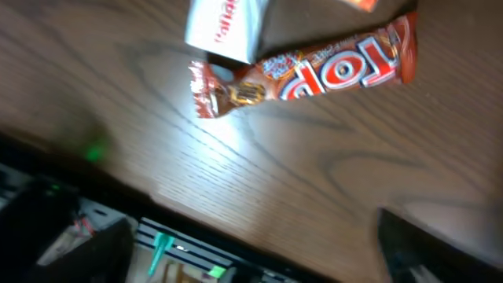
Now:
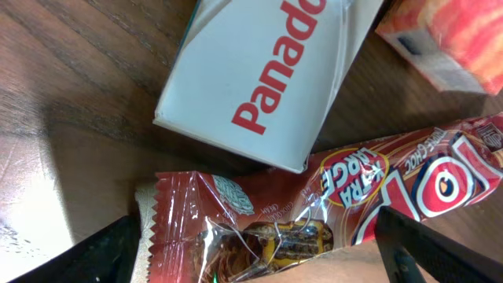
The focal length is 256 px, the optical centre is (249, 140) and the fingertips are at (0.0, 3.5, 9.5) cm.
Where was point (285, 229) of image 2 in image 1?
[240, 86]
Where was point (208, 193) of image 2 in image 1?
[209, 72]
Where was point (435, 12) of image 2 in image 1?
out of view
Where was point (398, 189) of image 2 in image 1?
[309, 70]
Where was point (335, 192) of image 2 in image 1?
[268, 72]
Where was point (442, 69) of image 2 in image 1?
out of view
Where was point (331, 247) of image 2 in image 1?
[264, 96]
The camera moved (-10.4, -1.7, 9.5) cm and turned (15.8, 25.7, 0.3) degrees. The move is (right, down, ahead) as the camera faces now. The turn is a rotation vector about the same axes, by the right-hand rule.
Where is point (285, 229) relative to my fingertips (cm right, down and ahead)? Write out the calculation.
In image 1: (240, 86)
Lens distortion: small
With the camera's turn undone = (240, 86) rotated by (-15.8, -25.7, -0.3) degrees = (115, 157)
Shift in x = 115 - 285 = -170 px
Pixels from centre = 115 - 249 = -134 px
Depth = (focal length * move right - pixels from centre * move ahead) / shift = (256 * (-10.4) - (-134) * 9.5) / (-170) = (-2662.4 - (-1273)) / (-170) = -1389.4 / (-170) = 8.2 cm
Right of the camera = (x - centre x) * depth / focal length = (285 - 249) * 8.2 / 256 = 1.2 cm
Down from the camera = (y - centre y) * depth / focal length = (229 - 140) * 8.2 / 256 = 2.9 cm
Offset = (right, down, depth) - fingertips = (1.2, 2.9, 8.2) - (0.0, 3.5, 9.5) = (1.2, -0.6, -1.3) cm
If I closed now, would that point be between the fingertips? maybe
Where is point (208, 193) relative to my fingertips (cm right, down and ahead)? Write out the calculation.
In image 1: (209, 72)
Lens distortion: small
With the camera's turn undone = (209, 72) rotated by (-15.8, -25.7, -0.3) degrees = (76, 140)
Shift in x = 76 - 208 = -132 px
Pixels from centre = 76 - 249 = -173 px
Depth = (focal length * move right - pixels from centre * move ahead) / shift = (256 * (-10.4) - (-173) * 9.5) / (-132) = (-2662.4 - (-1643.5)) / (-132) = -1018.9 / (-132) = 7.7 cm
Right of the camera = (x - centre x) * depth / focal length = (208 - 249) * 7.7 / 256 = -1.2 cm
Down from the camera = (y - centre y) * depth / focal length = (193 - 140) * 7.7 / 256 = 1.6 cm
Offset = (right, down, depth) - fingertips = (-1.2, 1.6, 7.7) - (0.0, 3.5, 9.5) = (-1.2, -1.9, -1.8) cm
If I closed now, would that point be between the fingertips? no
